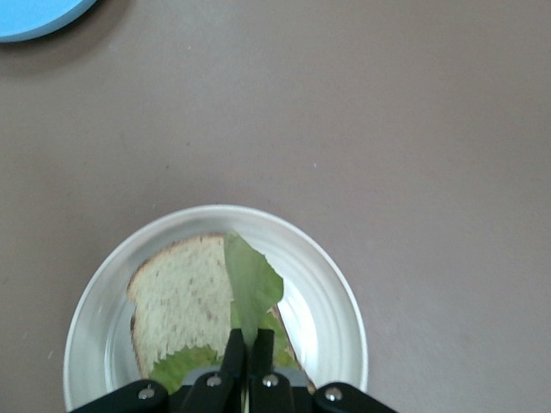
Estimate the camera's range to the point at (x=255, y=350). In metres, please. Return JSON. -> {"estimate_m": 0.138}
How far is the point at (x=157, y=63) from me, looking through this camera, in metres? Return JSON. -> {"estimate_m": 0.341}
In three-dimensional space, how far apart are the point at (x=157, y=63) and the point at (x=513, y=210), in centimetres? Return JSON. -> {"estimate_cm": 31.8}
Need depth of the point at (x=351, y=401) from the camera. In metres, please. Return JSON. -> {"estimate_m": 0.105}
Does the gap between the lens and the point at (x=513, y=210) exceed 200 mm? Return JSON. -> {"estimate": true}
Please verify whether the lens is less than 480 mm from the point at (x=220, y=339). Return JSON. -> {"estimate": true}
